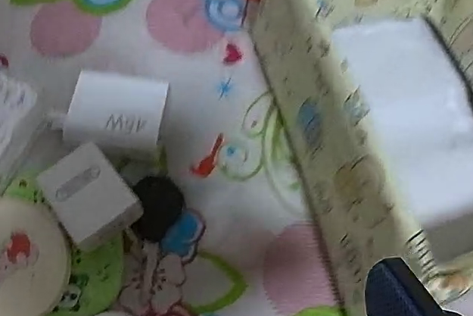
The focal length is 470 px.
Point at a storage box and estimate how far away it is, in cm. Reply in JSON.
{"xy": [320, 112], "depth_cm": 21.9}
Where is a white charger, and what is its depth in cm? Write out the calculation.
Position in the image: (117, 114)
Opposite edges: (69, 106), (161, 121)
Size in pixels = √((161 - 69)² + (121 - 106)²) = 93 px
Real size ≈ 5.5 cm
Distance from the camera = focal length · real size / size in pixels = 470 · 5.5 / 93 = 27.8 cm
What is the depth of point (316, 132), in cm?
22.9
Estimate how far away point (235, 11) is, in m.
0.333
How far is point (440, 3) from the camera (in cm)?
29.1
